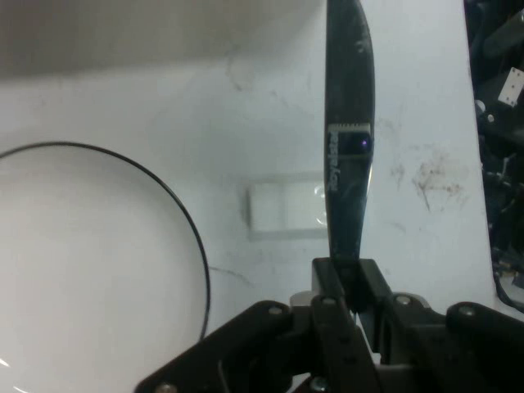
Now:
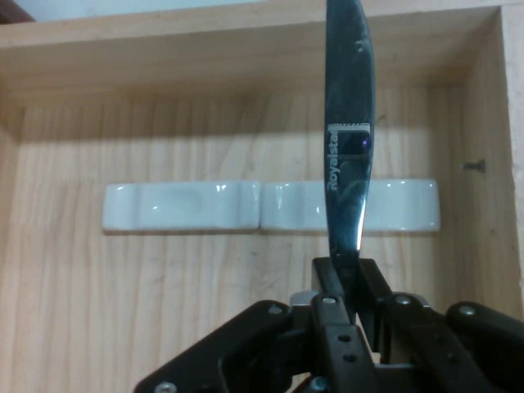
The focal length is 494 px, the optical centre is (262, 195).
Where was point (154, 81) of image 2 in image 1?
out of view
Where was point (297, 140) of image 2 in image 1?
out of view
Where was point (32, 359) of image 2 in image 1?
out of view
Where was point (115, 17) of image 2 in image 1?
out of view
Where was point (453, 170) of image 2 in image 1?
out of view
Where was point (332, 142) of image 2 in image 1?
moved
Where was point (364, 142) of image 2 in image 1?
moved
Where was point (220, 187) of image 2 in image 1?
out of view
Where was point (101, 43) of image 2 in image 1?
out of view
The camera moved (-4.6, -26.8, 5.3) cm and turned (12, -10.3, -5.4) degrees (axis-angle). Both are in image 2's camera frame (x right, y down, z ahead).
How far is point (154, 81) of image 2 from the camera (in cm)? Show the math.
Same point in image 1: out of view, so can't triangulate
Depth ≈ 33.5 cm
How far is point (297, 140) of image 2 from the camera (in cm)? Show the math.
Same point in image 1: out of view, so can't triangulate
Depth ≈ 34.4 cm
